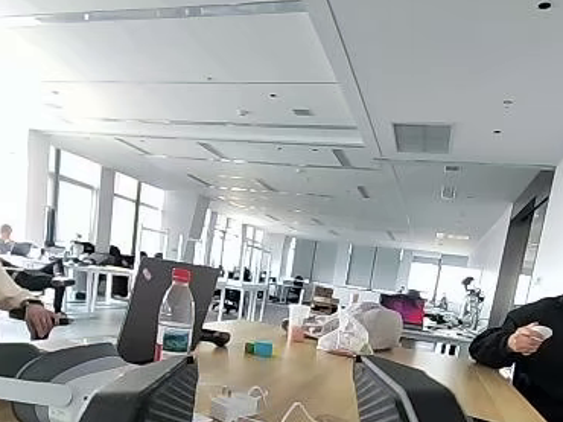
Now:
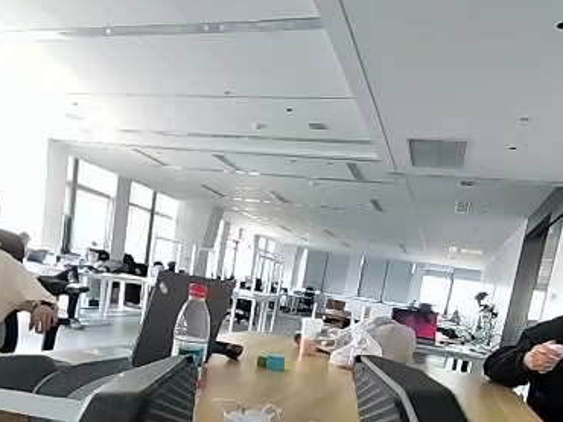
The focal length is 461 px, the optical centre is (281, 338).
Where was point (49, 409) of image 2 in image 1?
[32, 394]
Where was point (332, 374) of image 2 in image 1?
[320, 359]
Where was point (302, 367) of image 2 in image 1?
[290, 353]
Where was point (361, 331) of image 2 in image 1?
[348, 316]
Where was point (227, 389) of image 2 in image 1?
[215, 375]
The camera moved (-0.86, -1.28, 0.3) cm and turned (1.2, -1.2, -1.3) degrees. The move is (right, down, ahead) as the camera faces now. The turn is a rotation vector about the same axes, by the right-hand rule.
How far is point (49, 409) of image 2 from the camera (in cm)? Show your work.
In image 1: (32, 394)
Lens distortion: small
Corrected for the turn = (32, 394) rotated by (-1.2, 1.2, 1.3) degrees = (42, 398)
Parallax in y = 398 − 409 = -11 px
Pixels from centre = 398 − 338 = 60 px
Depth = (focal length × move down − pixels from centre × move ahead) / parallax = (461 × (-1.28) − 60 × 0.3) / (-11) = (-590.08 − 18) / (-11) = -608.08 / (-11) = 55.3 cm
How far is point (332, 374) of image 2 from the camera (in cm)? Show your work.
In image 1: (320, 359)
Lens distortion: small
Corrected for the turn = (320, 359) rotated by (-1.2, 1.2, 1.3) degrees = (329, 370)
Parallax in y = 370 − 374 = -4 px, too small to triangulate
Estimated depth ≈ 134.5 cm
